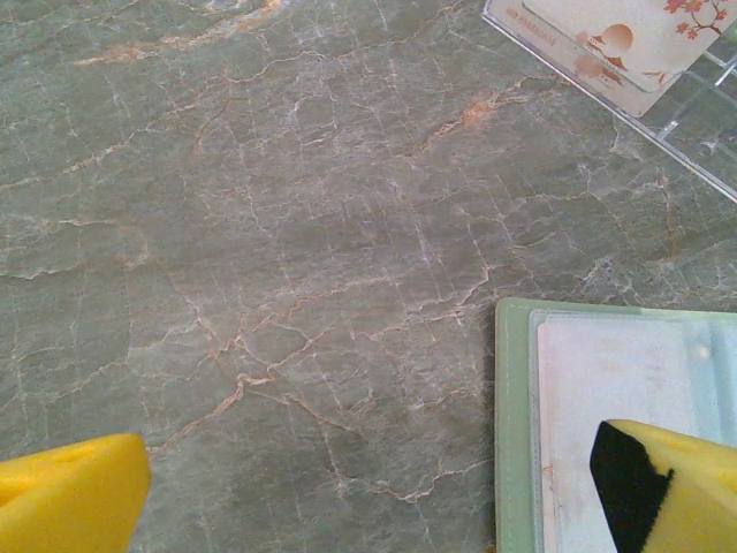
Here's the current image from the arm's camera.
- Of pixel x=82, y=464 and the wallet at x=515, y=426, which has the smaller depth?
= pixel x=82, y=464
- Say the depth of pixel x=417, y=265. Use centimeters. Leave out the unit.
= 18.5
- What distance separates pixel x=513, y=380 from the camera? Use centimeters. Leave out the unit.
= 16.7
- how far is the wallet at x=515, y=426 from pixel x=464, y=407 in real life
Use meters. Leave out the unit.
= 0.019
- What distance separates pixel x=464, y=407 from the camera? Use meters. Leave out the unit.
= 0.172
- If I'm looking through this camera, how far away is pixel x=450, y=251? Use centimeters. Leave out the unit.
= 18.7
